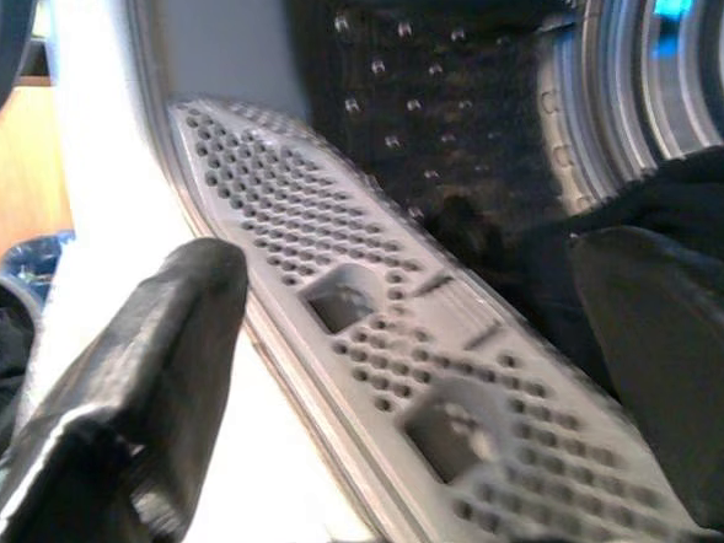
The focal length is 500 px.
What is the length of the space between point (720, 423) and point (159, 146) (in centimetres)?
21.4

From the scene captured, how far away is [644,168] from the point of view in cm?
52.3

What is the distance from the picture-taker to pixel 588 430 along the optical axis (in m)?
0.14

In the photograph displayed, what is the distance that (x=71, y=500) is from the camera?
0.06 metres

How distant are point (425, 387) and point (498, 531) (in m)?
0.04

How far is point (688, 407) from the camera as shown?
0.233ft

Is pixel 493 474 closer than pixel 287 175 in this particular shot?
Yes

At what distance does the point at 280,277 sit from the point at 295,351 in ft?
0.10

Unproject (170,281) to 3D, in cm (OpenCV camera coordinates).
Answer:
(-2.8, 0.2, 7.3)

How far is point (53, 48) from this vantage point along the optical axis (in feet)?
0.70

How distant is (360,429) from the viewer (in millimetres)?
146

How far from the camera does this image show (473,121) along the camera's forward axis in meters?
0.51

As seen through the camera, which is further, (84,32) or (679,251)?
(84,32)

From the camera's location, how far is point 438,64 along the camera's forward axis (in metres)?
0.44

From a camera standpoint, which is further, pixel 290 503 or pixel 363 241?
pixel 363 241

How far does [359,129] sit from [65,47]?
0.21 m

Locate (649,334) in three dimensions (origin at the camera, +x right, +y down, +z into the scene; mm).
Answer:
(46, 10, 80)

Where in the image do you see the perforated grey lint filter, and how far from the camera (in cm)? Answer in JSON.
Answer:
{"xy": [377, 342], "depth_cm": 16.4}
